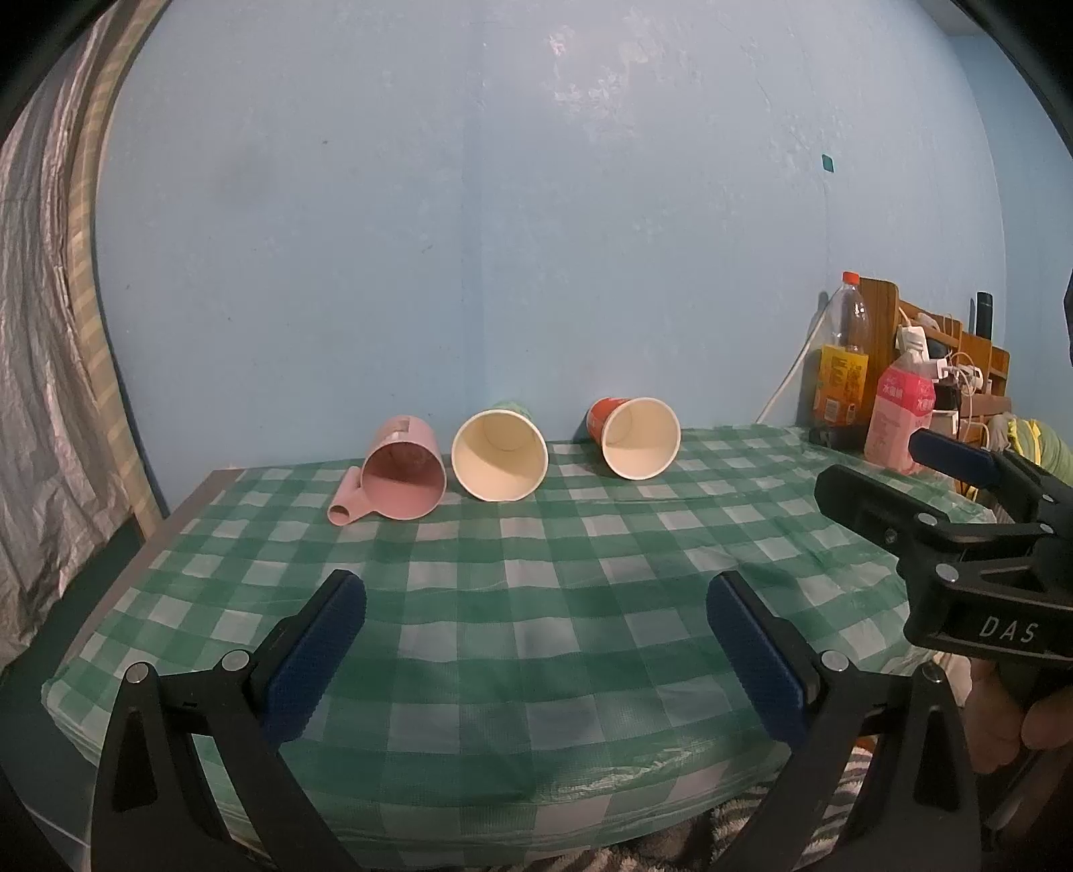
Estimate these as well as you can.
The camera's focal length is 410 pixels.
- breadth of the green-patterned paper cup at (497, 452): 8.7 cm
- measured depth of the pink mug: 38.9 cm
